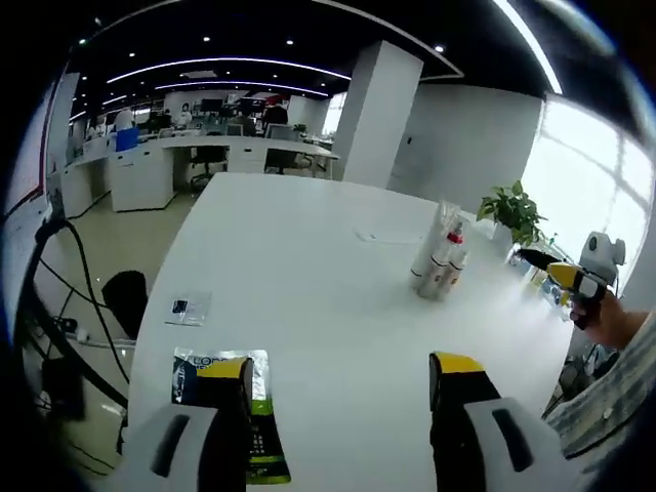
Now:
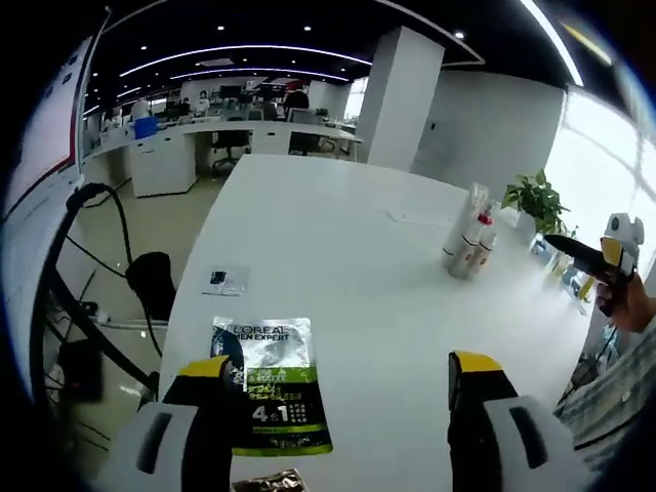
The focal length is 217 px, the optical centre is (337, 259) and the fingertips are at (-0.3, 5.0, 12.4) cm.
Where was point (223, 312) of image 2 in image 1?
[184, 342]
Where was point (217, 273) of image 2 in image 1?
[179, 302]
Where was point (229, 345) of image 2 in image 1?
[189, 376]
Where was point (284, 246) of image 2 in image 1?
[246, 272]
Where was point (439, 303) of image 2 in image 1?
[407, 326]
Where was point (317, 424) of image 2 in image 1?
[274, 456]
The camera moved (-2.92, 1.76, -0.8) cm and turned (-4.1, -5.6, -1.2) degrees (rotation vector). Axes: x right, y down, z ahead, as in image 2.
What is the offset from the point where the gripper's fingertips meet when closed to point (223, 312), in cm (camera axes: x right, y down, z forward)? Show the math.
Same point in image 1: (184, 342)
Lens distortion: too large to triangulate
Depth by eye ≈ 23.7 cm
Right of the camera ≈ -14.1 cm
Down from the camera ≈ 6.5 cm
Offset = (right, down, depth) - fingertips = (-14.1, 6.5, 23.7) - (-0.3, 5.0, 12.4) = (-13.8, 1.5, 11.3) cm
Is that point where the fingertips would close? no
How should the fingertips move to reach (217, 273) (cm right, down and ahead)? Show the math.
Same point in image 1: (179, 302)
Lens distortion: too large to triangulate
Depth by eye ≈ 28.4 cm
Right of the camera ≈ -17.7 cm
Down from the camera ≈ 2.0 cm
Offset = (right, down, depth) - fingertips = (-17.7, 2.0, 28.4) - (-0.3, 5.0, 12.4) = (-17.4, -3.0, 16.0) cm
Is that point where the fingertips would close? no
